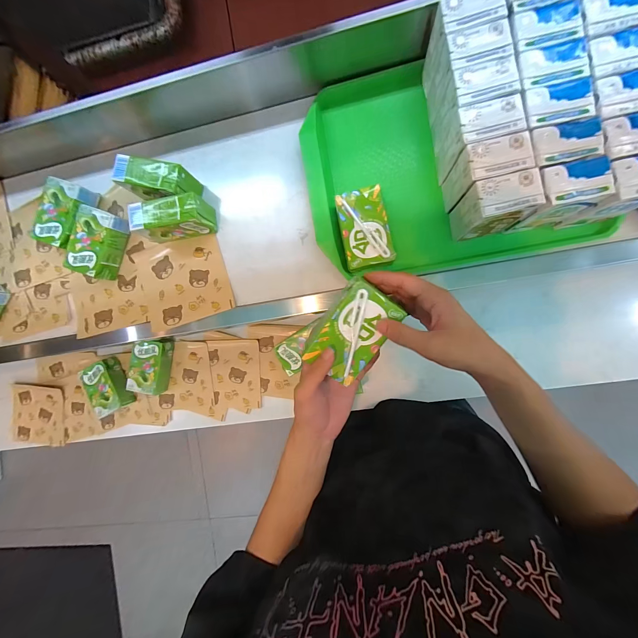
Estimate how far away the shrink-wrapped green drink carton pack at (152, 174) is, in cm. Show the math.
Opposite edges: (112, 173), (204, 188)
Real size ≈ 14.4 cm
Apparent size = √((204 − 112)² + (188 − 173)²) = 93 px
Focal length ≈ 300 px
Distance from the camera = focal length × real size / apparent size = 300 × 14.4 / 93 = 46.5 cm
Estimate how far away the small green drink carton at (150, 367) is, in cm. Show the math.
Opposite edges: (150, 340), (150, 395)
Real size ≈ 11.4 cm
Apparent size = 395 − 340 = 55 px
Distance from the camera = focal length × real size / apparent size = 300 × 11.4 / 55 = 62.2 cm
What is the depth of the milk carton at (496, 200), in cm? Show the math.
Opposite edges: (448, 215), (544, 193)
Real size ≈ 12.3 cm
Apparent size = √((544 − 448)² + (215 − 193)²) = 98 px
Distance from the camera = focal length × real size / apparent size = 300 × 12.3 / 98 = 37.7 cm
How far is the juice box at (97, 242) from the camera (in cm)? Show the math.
Opposite edges: (106, 211), (85, 276)
Real size ≈ 11.4 cm
Apparent size = √((106 − 85)² + (276 − 211)²) = 68 px
Distance from the camera = focal length × real size / apparent size = 300 × 11.4 / 68 = 50.3 cm
